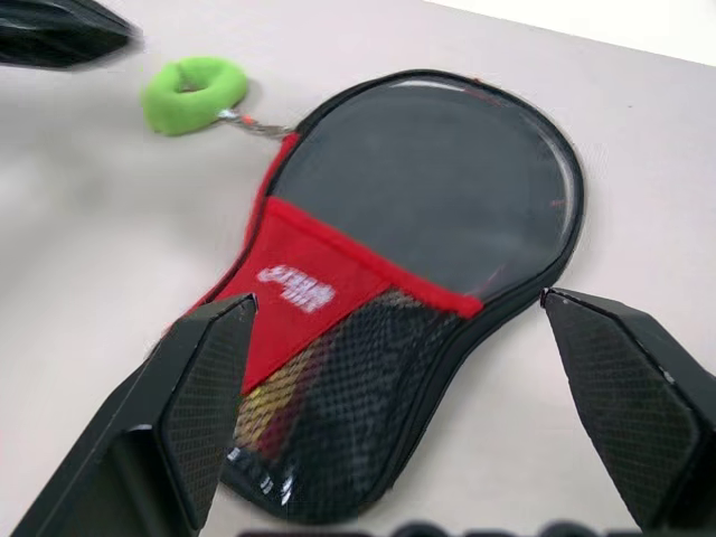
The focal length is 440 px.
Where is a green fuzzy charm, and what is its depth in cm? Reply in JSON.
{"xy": [185, 97], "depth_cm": 30.4}
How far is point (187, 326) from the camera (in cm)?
7.7
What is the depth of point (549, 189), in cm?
27.6
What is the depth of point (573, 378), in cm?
9.2
